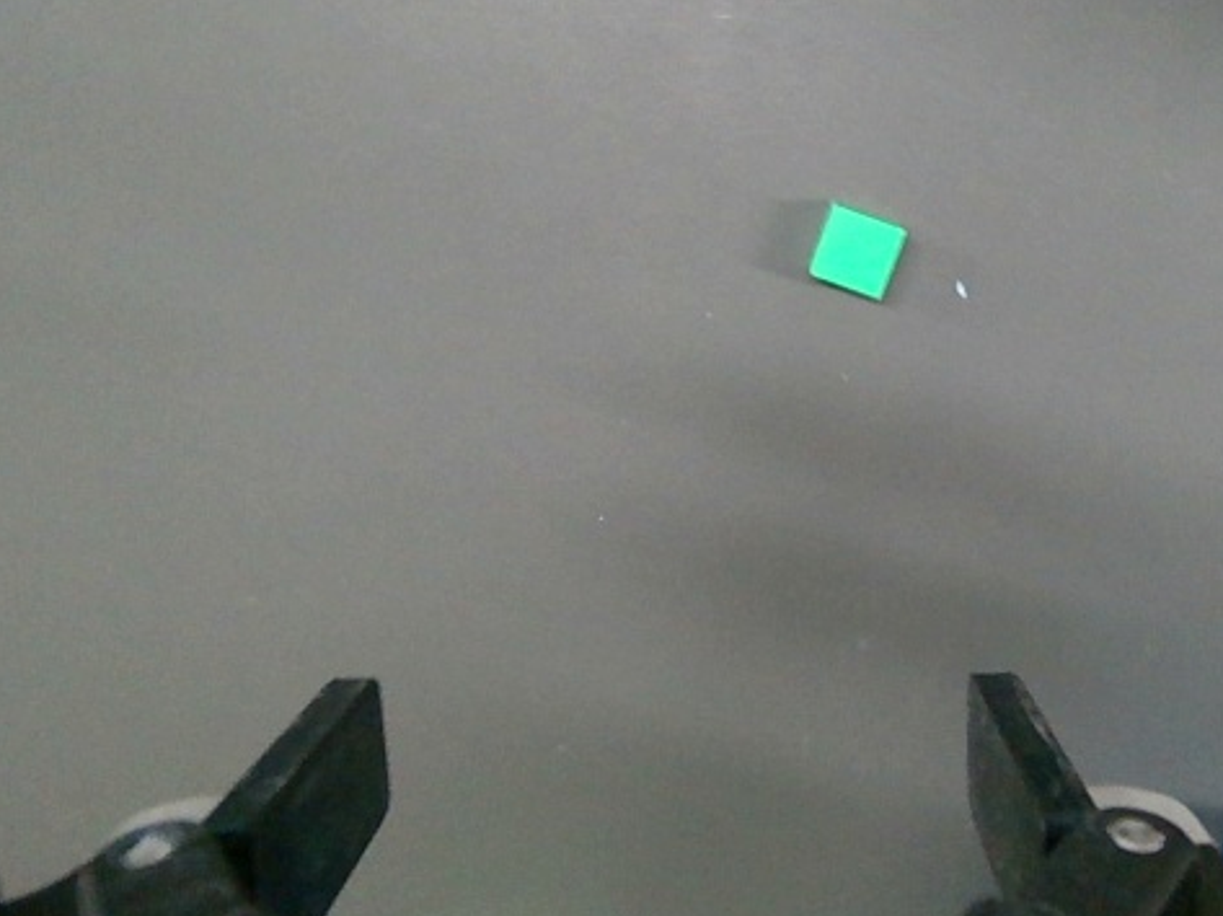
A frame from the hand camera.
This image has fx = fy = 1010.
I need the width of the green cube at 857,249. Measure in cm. 3.9 cm
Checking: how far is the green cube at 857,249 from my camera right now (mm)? 492 mm
